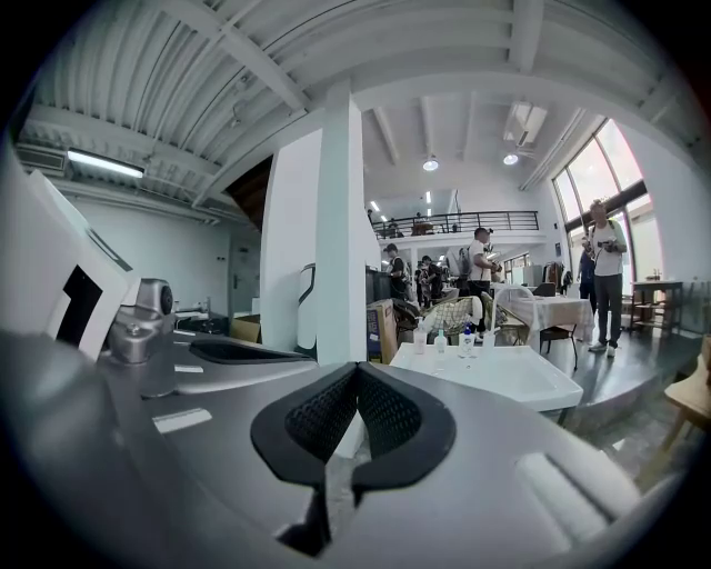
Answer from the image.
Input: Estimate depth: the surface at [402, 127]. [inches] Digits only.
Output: 177.3
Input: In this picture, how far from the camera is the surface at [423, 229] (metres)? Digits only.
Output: 6.568
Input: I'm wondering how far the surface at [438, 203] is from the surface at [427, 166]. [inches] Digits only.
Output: 70.4
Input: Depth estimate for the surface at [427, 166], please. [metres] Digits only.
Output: 5.000
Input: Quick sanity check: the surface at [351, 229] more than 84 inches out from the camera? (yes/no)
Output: No.
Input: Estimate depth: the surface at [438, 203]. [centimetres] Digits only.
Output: 628.1
